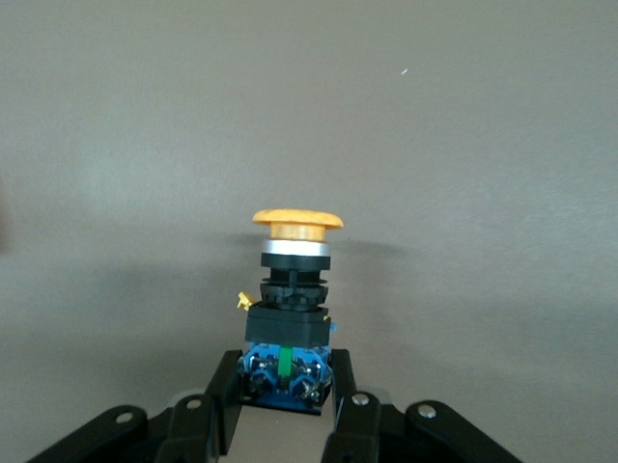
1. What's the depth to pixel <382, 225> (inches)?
8.9 in
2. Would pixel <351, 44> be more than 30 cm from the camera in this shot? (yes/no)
no
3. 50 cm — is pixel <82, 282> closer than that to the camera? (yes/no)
yes
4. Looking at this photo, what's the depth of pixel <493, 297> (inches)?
8.6 in
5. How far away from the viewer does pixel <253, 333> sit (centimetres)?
13.5 cm
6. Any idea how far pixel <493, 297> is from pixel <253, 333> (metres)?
0.153 m
